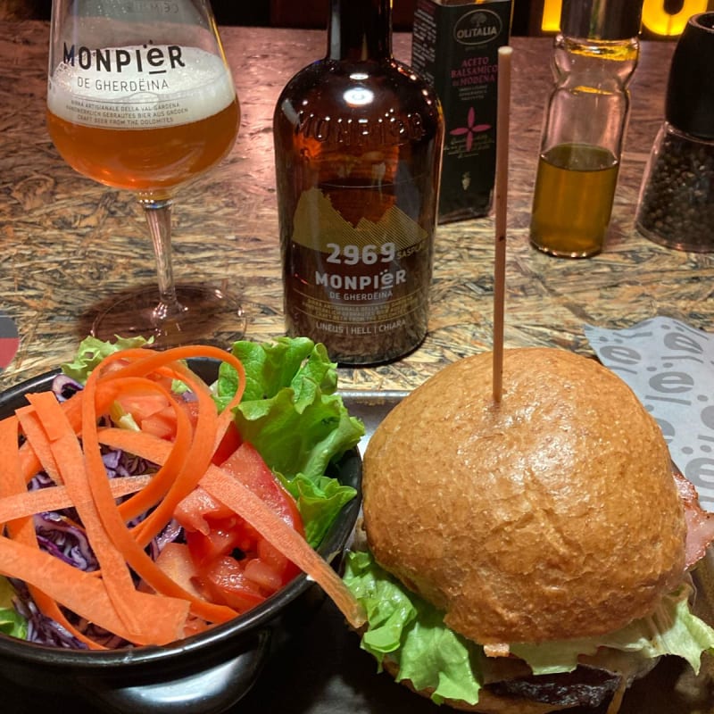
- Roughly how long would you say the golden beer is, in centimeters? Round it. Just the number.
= 9
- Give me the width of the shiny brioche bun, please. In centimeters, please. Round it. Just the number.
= 11
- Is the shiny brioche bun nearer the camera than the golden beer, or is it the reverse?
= shiny brioche bun
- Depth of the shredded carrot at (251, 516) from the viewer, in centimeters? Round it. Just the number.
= 43
